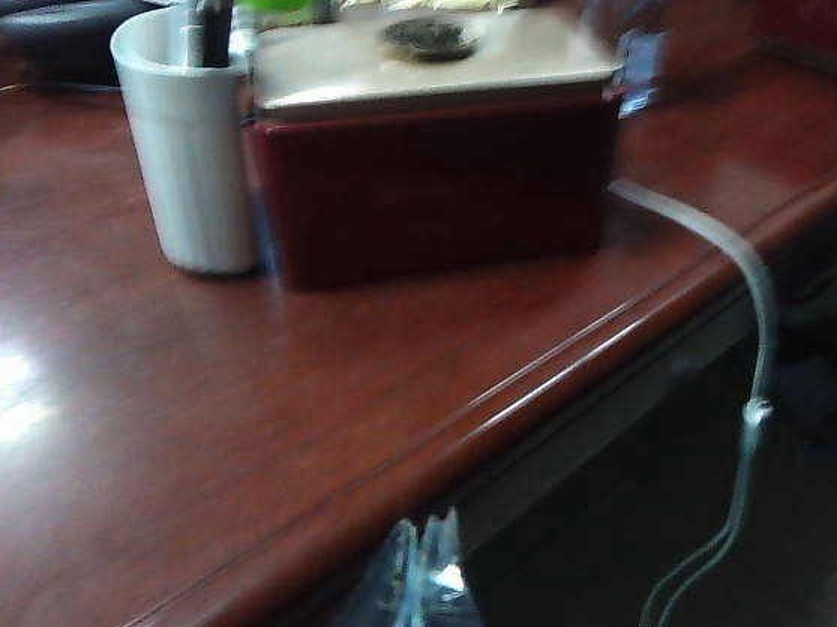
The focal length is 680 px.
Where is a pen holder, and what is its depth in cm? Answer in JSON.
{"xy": [183, 110], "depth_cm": 27.8}
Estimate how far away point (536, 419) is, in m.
0.273
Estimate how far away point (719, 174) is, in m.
0.415
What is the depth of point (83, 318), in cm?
30.2
